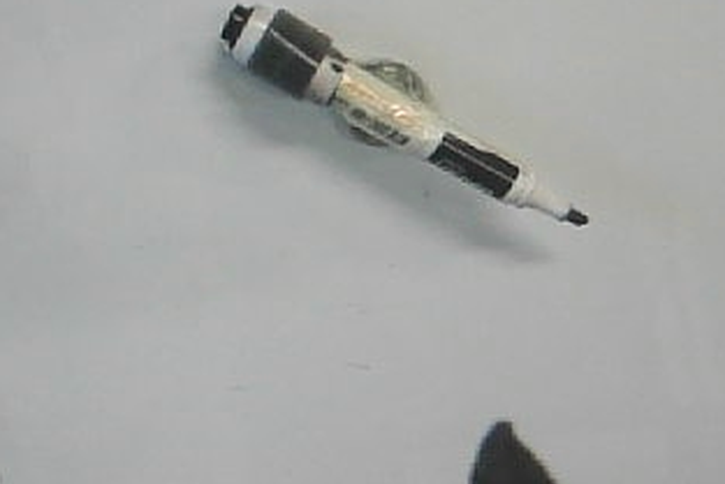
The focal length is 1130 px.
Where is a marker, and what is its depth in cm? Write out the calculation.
Pixel: (269, 42)
Edges: (230, 18), (579, 224)
Apparent size = √((579 − 230)² + (224 − 18)²) = 405 px
Physical size ≈ 13.6 cm
Distance = focal length × physical size / apparent size = 1130 × 13.6 / 405 = 37.9 cm
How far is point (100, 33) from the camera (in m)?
0.39
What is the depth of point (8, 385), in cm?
43.2
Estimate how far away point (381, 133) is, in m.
0.38
